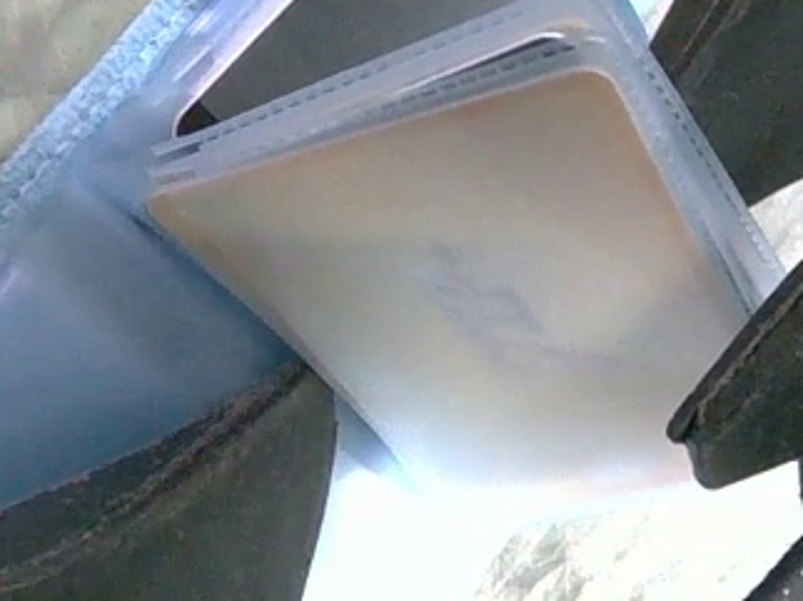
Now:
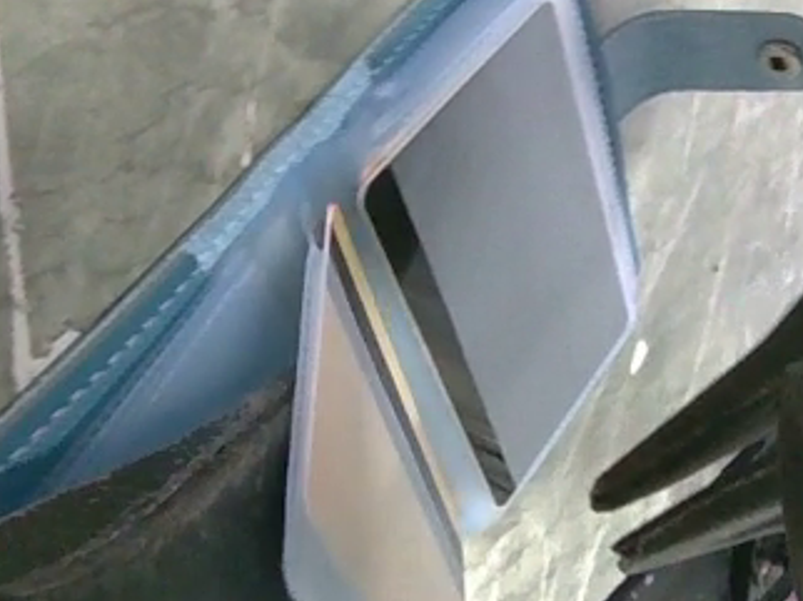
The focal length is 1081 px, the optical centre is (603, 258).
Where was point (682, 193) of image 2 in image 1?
hidden
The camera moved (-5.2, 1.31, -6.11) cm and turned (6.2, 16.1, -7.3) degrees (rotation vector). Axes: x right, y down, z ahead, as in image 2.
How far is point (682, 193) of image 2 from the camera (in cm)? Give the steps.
Match in image 1: hidden, so can't triangulate
Depth by eye ≈ 29.2 cm
